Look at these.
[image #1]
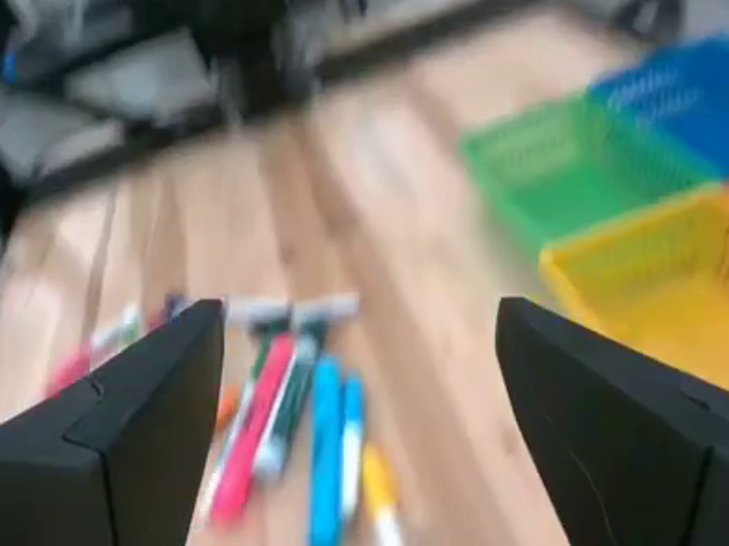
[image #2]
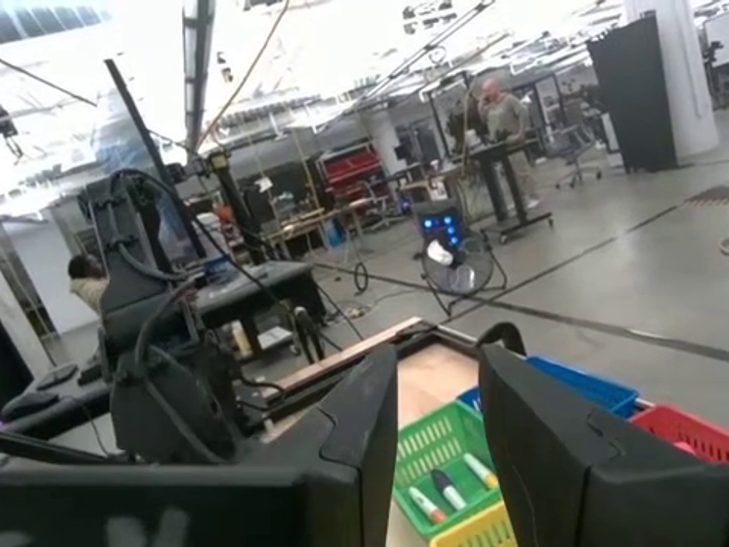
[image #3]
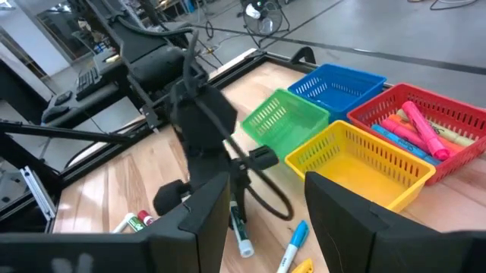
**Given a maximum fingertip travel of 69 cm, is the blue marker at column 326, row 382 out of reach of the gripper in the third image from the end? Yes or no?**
No

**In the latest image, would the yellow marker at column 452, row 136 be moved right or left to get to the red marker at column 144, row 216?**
left

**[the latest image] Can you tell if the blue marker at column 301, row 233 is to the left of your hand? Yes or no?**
No

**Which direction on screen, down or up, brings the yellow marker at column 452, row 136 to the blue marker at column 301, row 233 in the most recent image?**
down

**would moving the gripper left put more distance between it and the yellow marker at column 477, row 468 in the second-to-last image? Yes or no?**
Yes

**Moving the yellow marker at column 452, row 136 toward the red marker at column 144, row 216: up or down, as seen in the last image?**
down

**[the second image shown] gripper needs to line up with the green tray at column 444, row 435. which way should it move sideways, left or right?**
right

